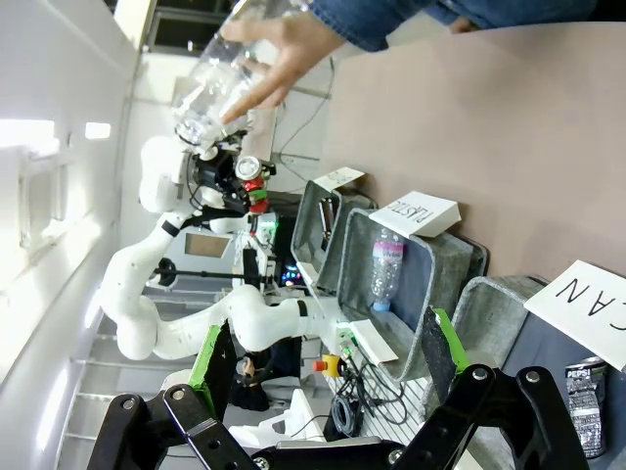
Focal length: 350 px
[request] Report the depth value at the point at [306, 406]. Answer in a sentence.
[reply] The range from the camera to the point at [306, 406] is 48.7 inches.
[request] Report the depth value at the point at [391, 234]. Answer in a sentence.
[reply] The range from the camera to the point at [391, 234] is 26.4 inches.
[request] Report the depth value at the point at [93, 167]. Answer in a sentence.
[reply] The range from the camera to the point at [93, 167] is 145.1 inches.
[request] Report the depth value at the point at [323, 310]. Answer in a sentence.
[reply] The range from the camera to the point at [323, 310] is 41.2 inches.
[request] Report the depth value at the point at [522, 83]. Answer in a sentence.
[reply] The range from the camera to the point at [522, 83] is 16.1 inches.
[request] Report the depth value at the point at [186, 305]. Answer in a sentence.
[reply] The range from the camera to the point at [186, 305] is 202.4 inches.
